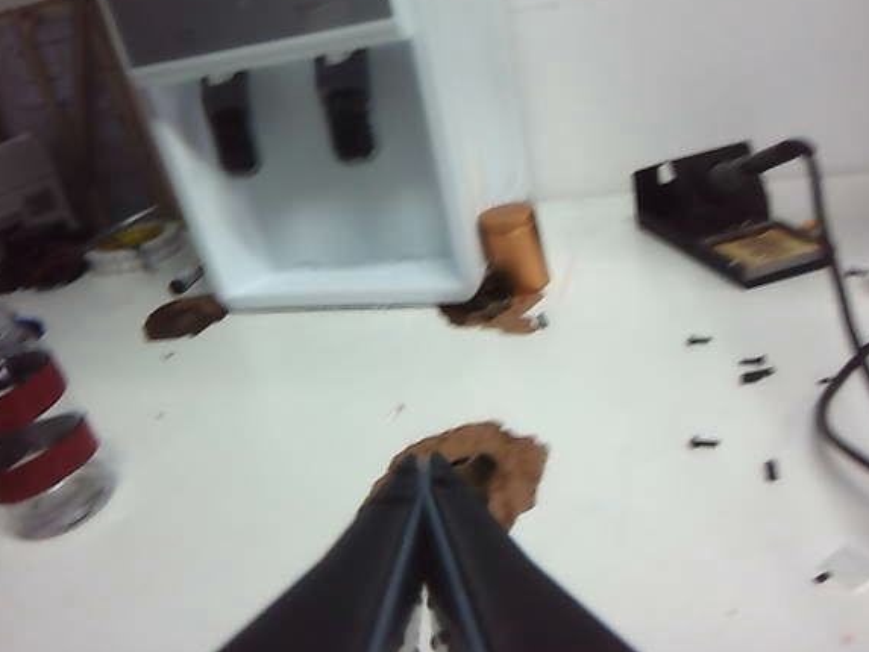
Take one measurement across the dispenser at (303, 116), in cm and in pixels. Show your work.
Actual size ~ 34.3 cm
Edge pixels: (149, 121), (521, 111)
Apparent size = sqrt((521 - 149)**2 + (121 - 111)**2) = 372 px
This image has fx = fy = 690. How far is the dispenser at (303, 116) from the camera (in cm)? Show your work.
Depth = focal length * actual size / apparent size = 690 * 34.3 / 372 = 63.6 cm
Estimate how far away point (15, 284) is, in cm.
86.0
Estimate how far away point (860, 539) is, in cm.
28.1
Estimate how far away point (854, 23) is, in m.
0.594
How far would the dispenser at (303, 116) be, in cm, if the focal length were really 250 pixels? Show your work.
Depth = focal length * actual size / apparent size = 250 * 34.3 / 372 = 23.1 cm
